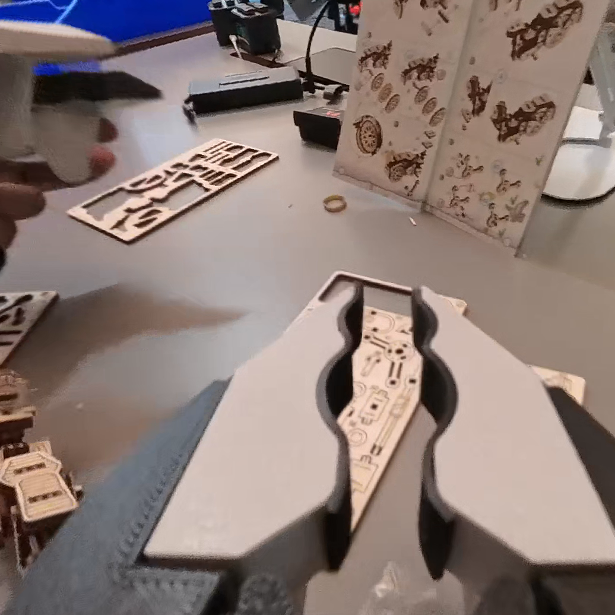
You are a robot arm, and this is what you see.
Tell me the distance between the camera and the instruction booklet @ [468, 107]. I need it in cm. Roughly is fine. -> 31 centimetres
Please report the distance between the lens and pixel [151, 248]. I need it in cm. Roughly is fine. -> 38 centimetres
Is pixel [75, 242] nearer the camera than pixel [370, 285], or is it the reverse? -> pixel [370, 285]
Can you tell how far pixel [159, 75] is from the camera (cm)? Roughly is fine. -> 75 centimetres
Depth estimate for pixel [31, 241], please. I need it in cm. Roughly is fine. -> 42 centimetres
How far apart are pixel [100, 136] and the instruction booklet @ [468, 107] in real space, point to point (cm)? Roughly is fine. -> 23 centimetres
